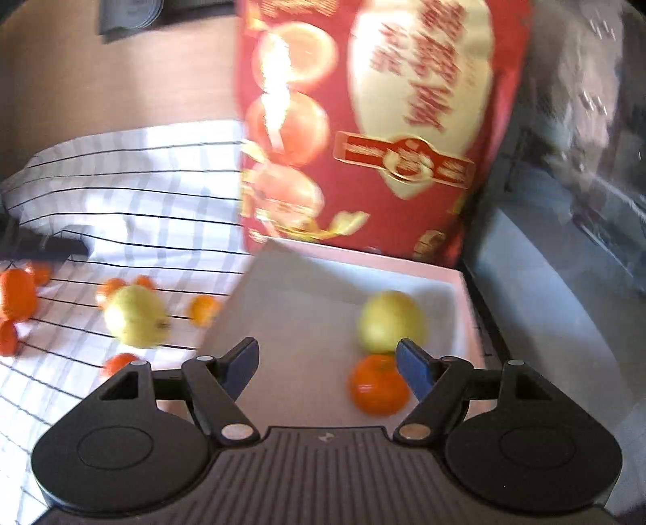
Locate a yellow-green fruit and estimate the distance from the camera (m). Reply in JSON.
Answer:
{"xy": [390, 321], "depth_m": 0.257}

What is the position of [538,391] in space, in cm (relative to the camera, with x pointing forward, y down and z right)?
(6.4, 3.4, 6.0)

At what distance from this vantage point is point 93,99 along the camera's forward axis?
284 millimetres

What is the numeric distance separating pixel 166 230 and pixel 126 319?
0.16 m

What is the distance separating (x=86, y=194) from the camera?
321mm

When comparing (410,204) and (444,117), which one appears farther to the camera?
(410,204)

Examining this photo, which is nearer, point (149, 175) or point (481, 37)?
point (481, 37)

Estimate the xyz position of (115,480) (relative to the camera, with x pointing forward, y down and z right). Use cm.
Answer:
(3.4, 3.7, -3.7)

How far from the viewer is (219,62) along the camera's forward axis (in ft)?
0.91

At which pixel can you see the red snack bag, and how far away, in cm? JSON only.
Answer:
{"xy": [376, 121], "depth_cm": 22.0}

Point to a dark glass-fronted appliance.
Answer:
[565,242]

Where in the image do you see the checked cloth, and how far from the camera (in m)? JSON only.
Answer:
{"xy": [141, 194], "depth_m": 0.349}

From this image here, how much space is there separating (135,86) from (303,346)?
0.39 metres

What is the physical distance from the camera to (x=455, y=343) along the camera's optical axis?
236 mm

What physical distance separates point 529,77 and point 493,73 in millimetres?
71

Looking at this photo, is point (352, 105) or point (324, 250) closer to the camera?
point (352, 105)

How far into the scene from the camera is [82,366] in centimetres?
22.9

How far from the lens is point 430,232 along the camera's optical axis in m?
0.27

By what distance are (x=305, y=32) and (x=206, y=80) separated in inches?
6.35

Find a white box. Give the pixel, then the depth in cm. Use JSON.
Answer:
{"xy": [307, 323], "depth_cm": 30.9}

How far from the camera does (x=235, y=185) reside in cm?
37.2

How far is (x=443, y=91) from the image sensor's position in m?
0.20
